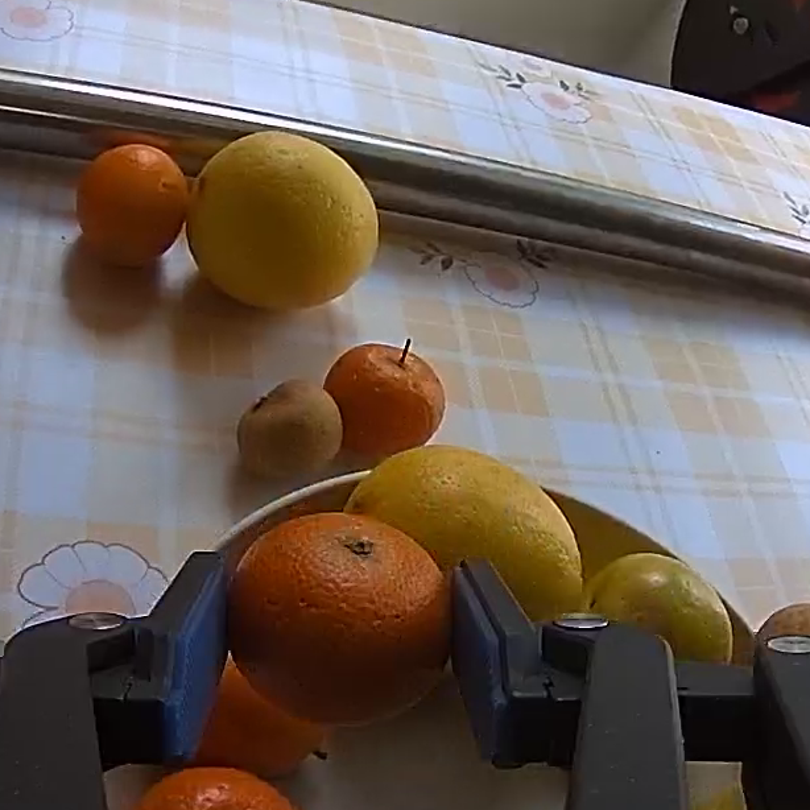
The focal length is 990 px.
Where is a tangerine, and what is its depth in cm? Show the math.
Position in the image: (334, 598)
Opposite edges: (333, 514), (344, 722)
Size in the image = √((344 - 333)² + (722 - 514)²) = 208 px
Actual size ≈ 3.0 cm
Distance = focal length × actual size / size in the image = 990 × 3.0 / 208 = 14.3 cm
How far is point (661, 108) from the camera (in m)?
0.54
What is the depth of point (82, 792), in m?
0.07
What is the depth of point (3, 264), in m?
0.30
